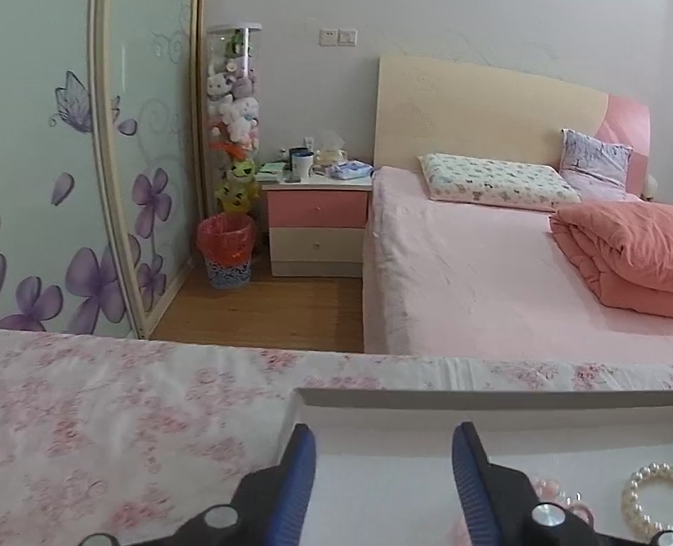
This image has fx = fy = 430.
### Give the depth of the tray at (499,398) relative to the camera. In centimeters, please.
~24.8 cm.

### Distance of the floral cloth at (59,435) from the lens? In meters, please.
~0.247 m.

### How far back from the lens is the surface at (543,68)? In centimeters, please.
~182.1 cm.

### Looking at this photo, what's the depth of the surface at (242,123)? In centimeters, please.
~185.7 cm.

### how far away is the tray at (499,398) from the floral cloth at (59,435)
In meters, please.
~0.308 m.

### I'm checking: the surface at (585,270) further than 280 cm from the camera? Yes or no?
No.

